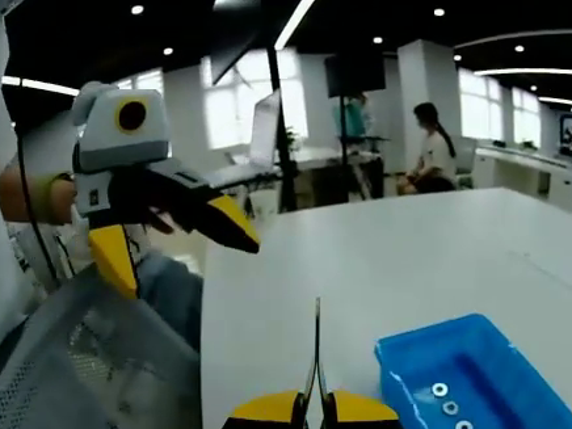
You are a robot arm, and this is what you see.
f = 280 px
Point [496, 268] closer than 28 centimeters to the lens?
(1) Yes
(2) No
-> 2
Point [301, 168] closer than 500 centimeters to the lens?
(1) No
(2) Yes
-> 2
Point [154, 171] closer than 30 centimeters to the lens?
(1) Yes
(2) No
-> 1
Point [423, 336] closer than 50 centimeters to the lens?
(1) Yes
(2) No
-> 1
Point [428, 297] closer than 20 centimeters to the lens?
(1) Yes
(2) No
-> 2
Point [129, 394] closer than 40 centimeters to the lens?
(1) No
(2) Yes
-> 2
